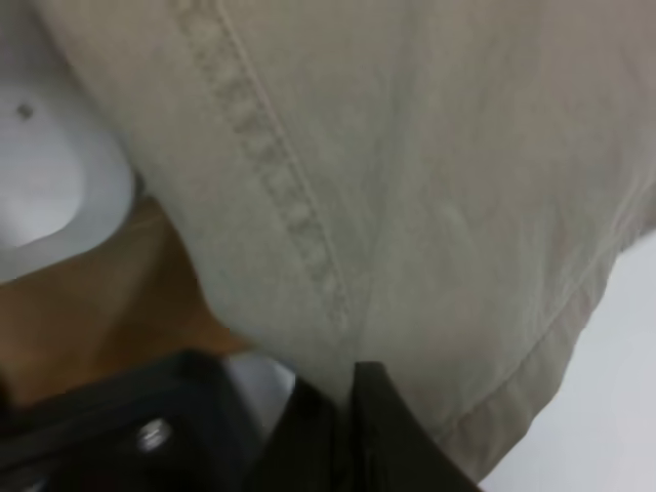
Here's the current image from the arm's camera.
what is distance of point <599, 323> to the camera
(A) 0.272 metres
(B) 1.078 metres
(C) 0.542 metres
A
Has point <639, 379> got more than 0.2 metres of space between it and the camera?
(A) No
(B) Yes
B
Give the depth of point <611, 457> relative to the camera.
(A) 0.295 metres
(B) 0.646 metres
A
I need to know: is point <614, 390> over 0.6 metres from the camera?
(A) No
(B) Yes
A
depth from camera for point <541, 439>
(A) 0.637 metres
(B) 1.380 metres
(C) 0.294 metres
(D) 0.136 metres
C
